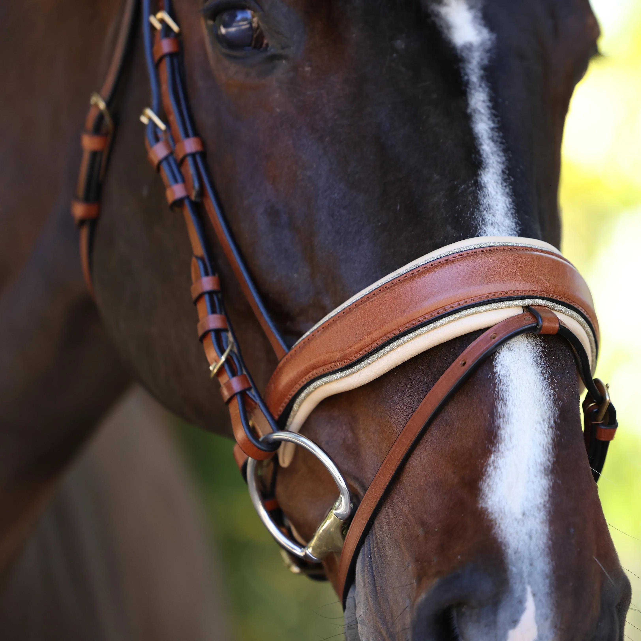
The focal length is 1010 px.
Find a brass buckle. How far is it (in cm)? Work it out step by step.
Location: (102, 109)
Opposite edges: (93, 91), (113, 131)
Apparent size = √((113 − 93)² + (131 − 91)²) = 45 px
Physical size ≈ 2.9 cm
Depth = focal length × physical size ÷ apparent size = 1010 × 2.9 ÷ 45 = 65.1 cm
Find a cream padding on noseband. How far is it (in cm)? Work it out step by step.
Location: (427, 337)
Opposite edges: (288, 417), (557, 252)
Apparent size = √((557 − 288)² + (417 − 252)²) = 316 px
Physical size ≈ 15.9 cm
Depth = focal length × physical size ÷ apparent size = 1010 × 15.9 ÷ 316 = 50.8 cm
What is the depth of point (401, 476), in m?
0.51
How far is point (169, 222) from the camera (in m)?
0.62
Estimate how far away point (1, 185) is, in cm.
75.6
